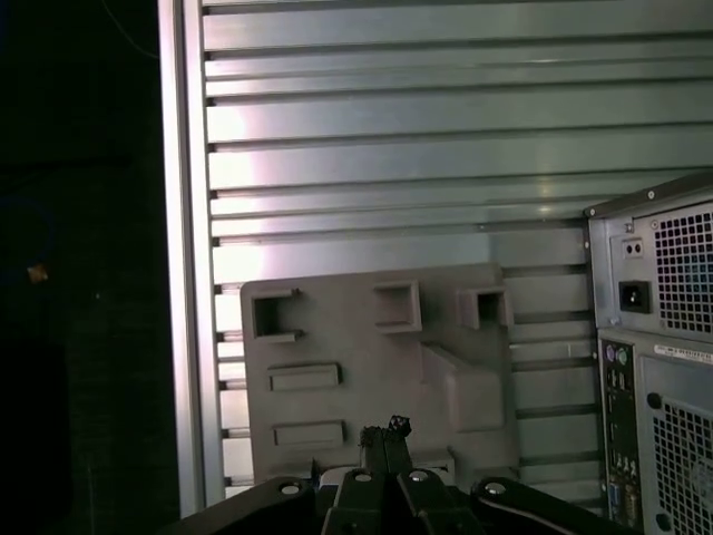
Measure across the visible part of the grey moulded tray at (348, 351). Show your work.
Real size ≈ 21.6 cm
Edge pixels: (247, 391), (509, 372)
Size in the image = √((509 − 247)² + (391 − 372)²) = 263 px
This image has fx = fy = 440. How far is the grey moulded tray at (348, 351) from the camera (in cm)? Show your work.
Distance = focal length × real size / size in the image = 440 × 21.6 / 263 = 36.1 cm
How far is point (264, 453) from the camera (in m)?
0.357
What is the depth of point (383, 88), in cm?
37.4
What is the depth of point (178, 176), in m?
0.368
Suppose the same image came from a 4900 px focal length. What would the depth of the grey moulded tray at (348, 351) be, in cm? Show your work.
Distance = focal length × real size / size in the image = 4900 × 21.6 / 263 = 402.4 cm
